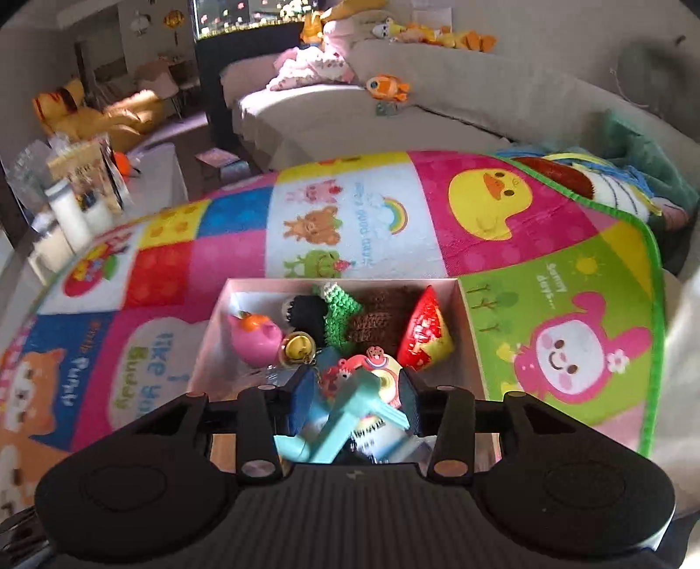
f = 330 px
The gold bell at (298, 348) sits 23.2 cm from the camera.
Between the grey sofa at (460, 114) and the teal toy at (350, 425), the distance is 117.3 cm.
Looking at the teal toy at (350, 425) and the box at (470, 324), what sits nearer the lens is the teal toy.
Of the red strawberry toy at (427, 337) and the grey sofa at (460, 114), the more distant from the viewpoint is the grey sofa.
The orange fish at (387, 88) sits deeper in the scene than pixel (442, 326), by 92.5 cm.
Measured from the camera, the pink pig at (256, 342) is 22.5 cm away.
